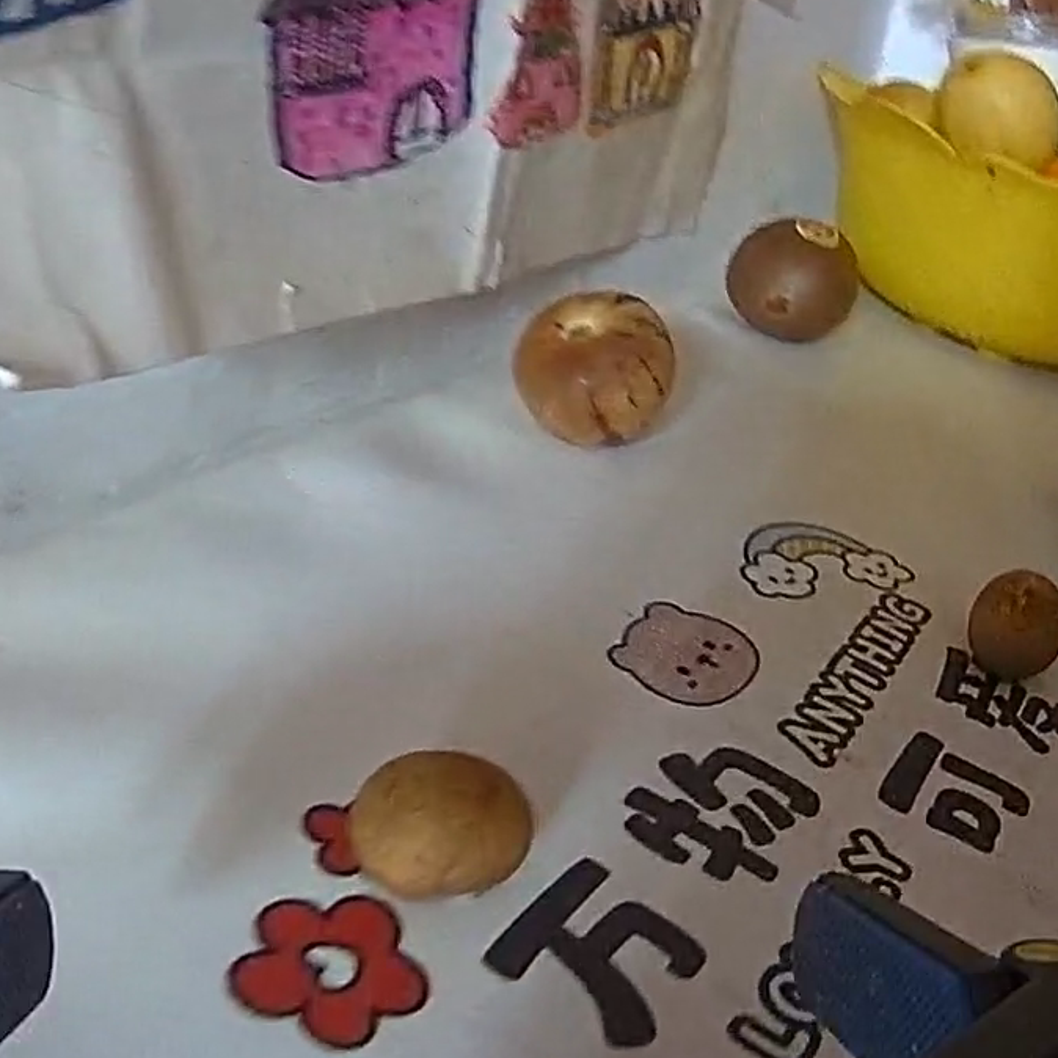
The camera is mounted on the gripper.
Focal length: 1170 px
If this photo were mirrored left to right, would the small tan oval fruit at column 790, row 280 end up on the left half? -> yes
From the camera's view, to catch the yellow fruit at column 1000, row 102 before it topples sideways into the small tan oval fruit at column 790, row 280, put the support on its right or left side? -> left
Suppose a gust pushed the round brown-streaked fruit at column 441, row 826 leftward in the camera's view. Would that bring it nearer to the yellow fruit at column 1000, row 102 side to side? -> no
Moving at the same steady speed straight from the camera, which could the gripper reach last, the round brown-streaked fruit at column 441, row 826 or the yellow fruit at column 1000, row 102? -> the yellow fruit
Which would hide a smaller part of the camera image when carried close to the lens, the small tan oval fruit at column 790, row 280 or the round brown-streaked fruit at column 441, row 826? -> the round brown-streaked fruit
